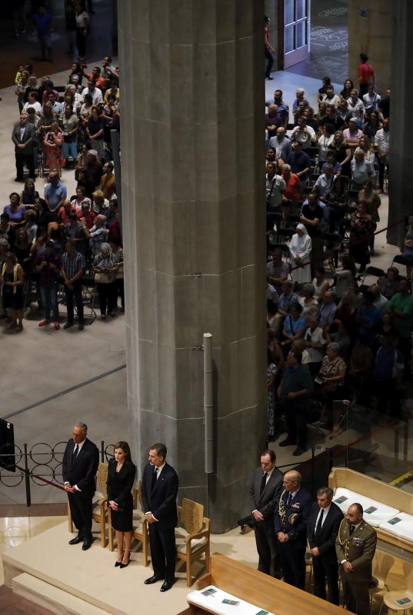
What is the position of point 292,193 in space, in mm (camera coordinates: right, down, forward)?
(1724, -2286, 27031)

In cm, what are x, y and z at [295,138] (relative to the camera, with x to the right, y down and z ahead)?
(195, -369, 2953)

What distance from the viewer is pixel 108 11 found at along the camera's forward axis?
46.6 metres

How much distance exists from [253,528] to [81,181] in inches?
475

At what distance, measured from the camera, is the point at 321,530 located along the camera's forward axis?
15.2m

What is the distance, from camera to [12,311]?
79.9 feet

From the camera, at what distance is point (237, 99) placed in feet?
52.3

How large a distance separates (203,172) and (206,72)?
1.19 metres

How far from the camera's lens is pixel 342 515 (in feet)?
50.0

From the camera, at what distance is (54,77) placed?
39.2 metres

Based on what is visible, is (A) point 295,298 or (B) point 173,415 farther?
(A) point 295,298

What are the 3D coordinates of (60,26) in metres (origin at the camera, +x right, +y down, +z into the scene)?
(-4.86, -9.35, 44.94)

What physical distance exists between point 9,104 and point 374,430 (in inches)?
863

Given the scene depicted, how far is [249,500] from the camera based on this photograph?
16.8 meters

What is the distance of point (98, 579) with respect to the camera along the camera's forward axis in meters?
16.3

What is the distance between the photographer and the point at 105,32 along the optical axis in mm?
44062

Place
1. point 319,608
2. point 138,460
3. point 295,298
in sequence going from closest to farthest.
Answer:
point 319,608
point 138,460
point 295,298

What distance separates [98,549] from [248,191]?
4.84 meters

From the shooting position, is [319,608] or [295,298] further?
[295,298]

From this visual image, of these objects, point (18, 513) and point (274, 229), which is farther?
point (274, 229)

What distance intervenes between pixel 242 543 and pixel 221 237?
4024mm

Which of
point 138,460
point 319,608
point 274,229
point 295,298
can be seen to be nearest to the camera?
point 319,608

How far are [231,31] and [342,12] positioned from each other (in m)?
34.7
